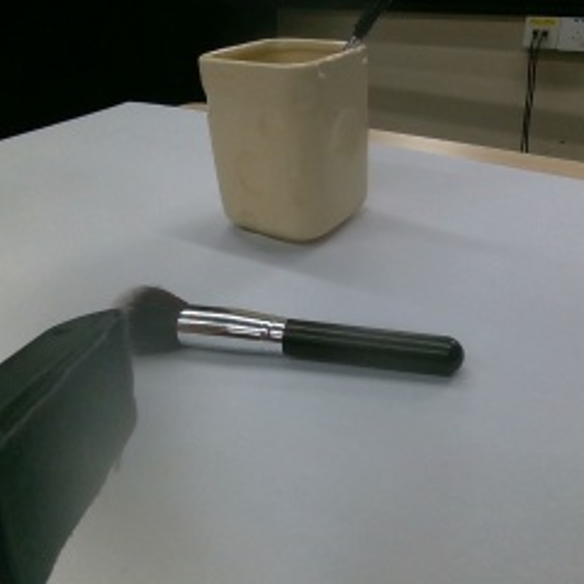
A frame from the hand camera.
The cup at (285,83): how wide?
~9.5 cm

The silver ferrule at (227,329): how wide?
~1.9 cm

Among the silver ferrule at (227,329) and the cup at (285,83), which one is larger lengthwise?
The cup

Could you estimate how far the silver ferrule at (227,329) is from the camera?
~24.5 cm

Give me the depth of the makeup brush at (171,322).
~25.0 cm

